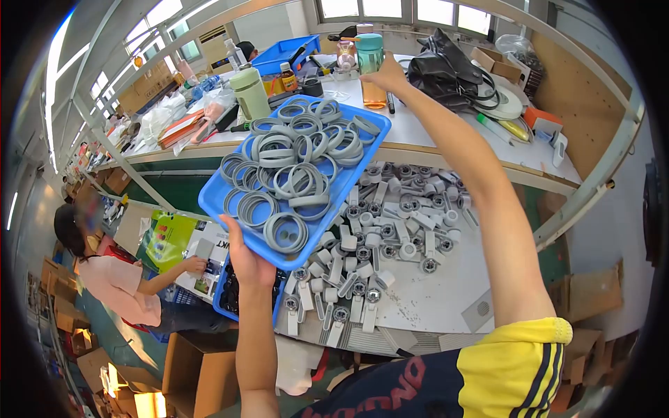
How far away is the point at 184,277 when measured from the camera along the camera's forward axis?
92.0 cm

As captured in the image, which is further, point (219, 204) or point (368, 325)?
point (368, 325)

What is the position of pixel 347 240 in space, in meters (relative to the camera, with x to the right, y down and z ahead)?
(0.053, 0.110, 0.840)

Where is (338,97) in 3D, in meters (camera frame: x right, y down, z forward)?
(0.014, -0.336, 0.561)

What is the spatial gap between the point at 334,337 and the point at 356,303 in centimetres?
16.1

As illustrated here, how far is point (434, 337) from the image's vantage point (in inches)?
26.41

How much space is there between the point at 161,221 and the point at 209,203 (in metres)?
1.272

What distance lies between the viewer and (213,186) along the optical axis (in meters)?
0.358

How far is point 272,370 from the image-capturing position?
31.4cm

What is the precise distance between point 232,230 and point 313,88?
0.472 metres

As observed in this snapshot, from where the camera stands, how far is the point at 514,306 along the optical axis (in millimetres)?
152

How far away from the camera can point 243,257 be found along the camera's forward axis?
0.951ft

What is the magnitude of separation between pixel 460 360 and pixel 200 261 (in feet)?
3.514

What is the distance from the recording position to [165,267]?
39.87 inches

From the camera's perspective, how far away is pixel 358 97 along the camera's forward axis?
0.561 m

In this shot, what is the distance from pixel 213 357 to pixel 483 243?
1.322 meters

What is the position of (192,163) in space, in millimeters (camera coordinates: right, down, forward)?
(-1138, -395, 1420)

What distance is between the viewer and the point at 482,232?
0.238 metres

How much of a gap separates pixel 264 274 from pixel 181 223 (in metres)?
1.160
